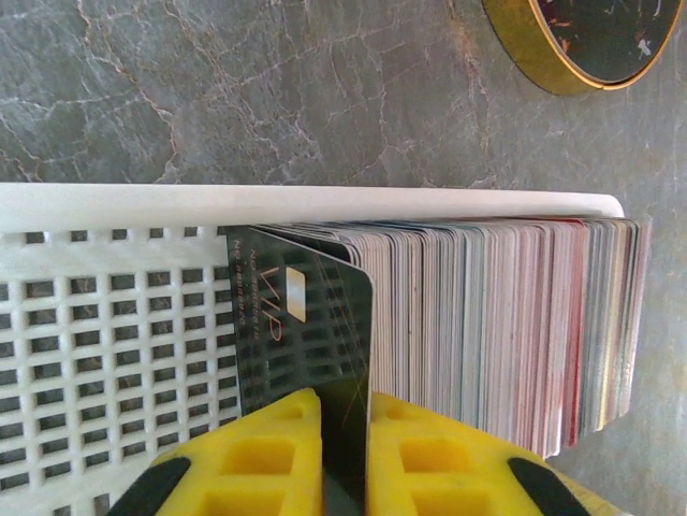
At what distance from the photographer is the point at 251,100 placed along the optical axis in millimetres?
132

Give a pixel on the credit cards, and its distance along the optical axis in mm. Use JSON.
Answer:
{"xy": [484, 323], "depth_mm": 119}

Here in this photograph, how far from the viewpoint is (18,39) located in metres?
0.101

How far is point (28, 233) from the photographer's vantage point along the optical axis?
10.5 centimetres

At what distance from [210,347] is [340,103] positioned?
0.094 meters

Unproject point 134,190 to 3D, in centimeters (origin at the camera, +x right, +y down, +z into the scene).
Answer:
(-5.2, -1.5, 10.1)

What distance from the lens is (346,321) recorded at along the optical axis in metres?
0.080

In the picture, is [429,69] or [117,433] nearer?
[117,433]

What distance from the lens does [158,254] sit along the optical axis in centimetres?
12.1

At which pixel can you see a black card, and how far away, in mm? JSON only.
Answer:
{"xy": [305, 323], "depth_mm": 92}

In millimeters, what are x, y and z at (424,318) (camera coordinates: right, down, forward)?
(19, 16, 107)

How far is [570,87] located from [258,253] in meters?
0.177

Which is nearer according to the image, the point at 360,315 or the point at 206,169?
the point at 360,315

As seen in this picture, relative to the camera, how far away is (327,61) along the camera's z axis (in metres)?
0.144

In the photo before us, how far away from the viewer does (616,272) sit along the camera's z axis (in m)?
0.156

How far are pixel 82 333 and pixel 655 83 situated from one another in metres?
0.333

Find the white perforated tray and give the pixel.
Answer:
(322, 205)

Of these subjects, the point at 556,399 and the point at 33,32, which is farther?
the point at 556,399

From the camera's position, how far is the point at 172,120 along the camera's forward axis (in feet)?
0.397

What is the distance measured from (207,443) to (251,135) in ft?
0.312
